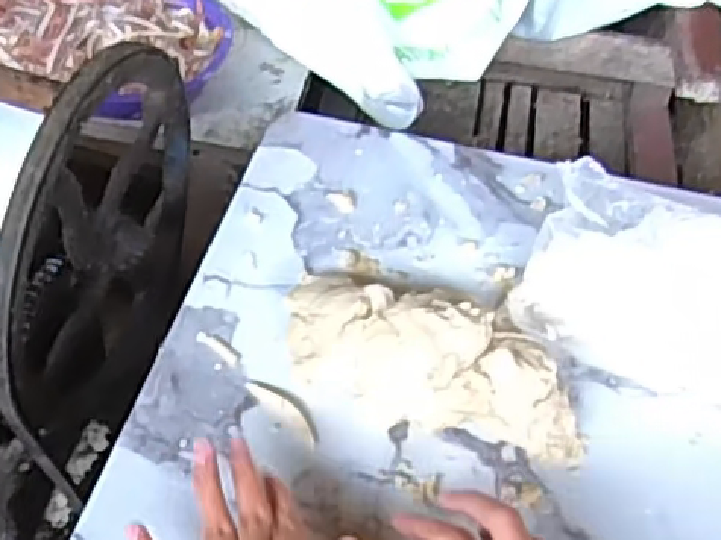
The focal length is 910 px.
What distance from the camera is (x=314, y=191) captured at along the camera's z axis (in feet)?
2.101

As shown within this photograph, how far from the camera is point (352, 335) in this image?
1.710 ft

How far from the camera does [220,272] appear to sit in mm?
589

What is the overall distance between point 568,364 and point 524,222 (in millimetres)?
117

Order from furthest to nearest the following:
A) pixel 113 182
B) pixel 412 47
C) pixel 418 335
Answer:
pixel 412 47 > pixel 113 182 > pixel 418 335

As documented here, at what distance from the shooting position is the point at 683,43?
103.0 centimetres

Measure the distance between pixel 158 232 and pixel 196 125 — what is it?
31.0 cm

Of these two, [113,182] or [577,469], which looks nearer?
[577,469]

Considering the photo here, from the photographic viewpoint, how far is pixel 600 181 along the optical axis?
1.758ft

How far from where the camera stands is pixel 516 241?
0.624 m

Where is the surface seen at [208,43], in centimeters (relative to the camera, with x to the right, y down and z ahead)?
(-16.8, -25.0, 98.6)

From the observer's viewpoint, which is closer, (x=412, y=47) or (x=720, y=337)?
(x=720, y=337)

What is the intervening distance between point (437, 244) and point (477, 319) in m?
0.133

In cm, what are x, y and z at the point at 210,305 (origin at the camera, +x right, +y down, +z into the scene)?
(-9.6, 2.2, 57.1)

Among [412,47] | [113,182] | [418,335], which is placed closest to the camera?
[418,335]

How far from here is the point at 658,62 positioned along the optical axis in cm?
116.6

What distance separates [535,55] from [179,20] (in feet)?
1.532

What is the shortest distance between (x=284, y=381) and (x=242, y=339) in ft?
0.137

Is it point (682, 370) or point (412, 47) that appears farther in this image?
point (412, 47)

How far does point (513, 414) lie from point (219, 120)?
603 millimetres

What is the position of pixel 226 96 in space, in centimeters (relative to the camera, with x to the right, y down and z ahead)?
(-15.2, -19.7, 101.6)

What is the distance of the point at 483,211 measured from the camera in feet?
2.106

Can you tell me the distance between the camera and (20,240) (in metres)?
0.468
